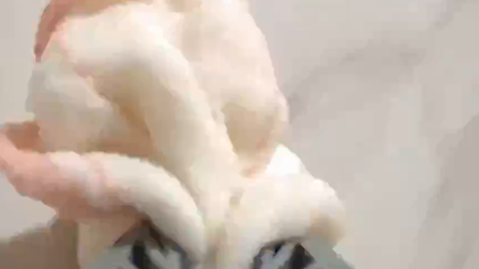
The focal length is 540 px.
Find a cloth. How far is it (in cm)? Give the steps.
Position in the image: (156, 99)
Endpoints: (60, 214), (270, 61)
Apparent size = √((270 - 60)² + (214 - 61)²) = 260 px
Physical size ≈ 5.1 cm
Distance from the camera = focal length × physical size / apparent size = 540 × 5.1 / 260 = 10.6 cm
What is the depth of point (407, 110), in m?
0.367
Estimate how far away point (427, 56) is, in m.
0.410
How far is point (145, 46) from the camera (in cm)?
10.1
